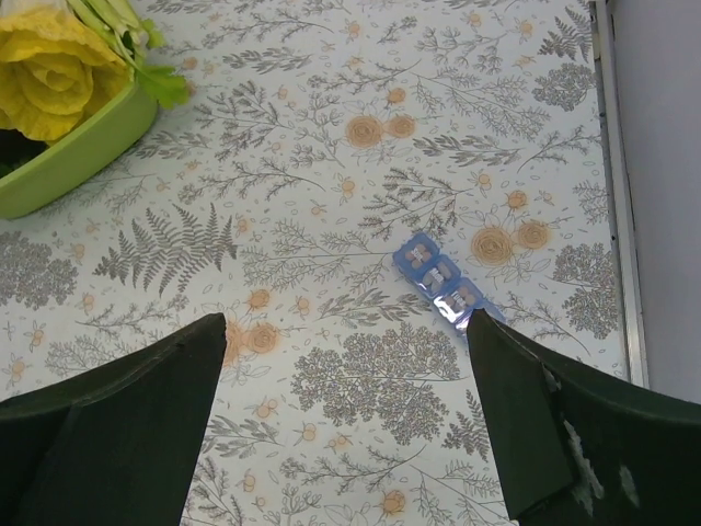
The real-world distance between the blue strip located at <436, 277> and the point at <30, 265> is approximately 0.429 metres.
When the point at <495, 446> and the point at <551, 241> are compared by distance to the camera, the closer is the point at <495, 446>.
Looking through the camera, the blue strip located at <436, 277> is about 0.392 metres away.
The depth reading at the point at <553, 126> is 0.443 metres.
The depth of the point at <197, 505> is 0.379 metres.
